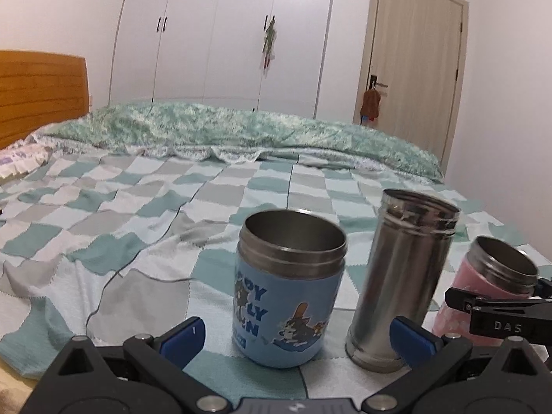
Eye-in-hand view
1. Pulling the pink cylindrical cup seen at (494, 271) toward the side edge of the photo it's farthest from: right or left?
Left.
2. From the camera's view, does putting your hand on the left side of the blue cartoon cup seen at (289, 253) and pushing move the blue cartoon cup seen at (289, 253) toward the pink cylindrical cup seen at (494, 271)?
Yes.
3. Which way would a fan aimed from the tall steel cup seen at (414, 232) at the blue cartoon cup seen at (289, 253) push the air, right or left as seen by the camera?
Left.
